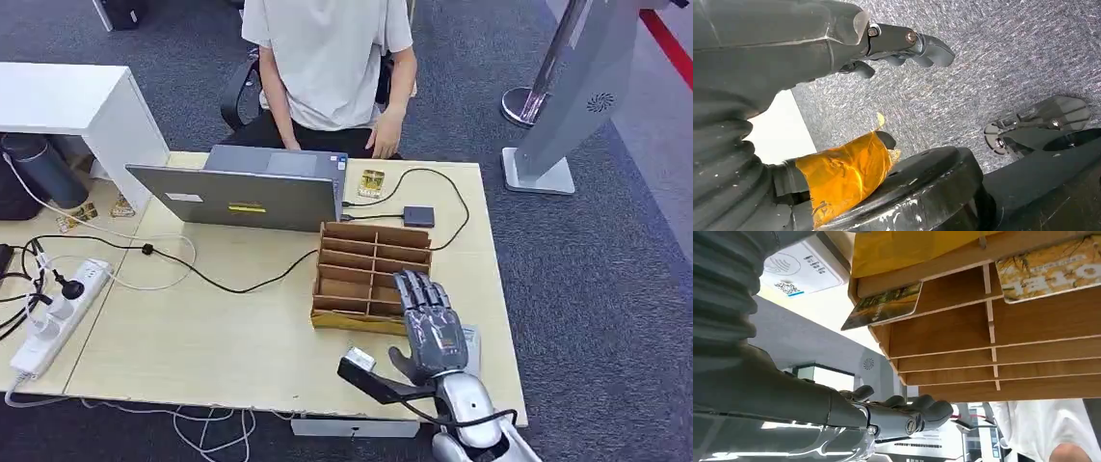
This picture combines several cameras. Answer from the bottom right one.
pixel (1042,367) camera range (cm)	19.8
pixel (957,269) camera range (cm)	13.5
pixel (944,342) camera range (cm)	19.8
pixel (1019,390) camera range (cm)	22.0
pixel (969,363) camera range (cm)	20.3
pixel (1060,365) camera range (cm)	19.3
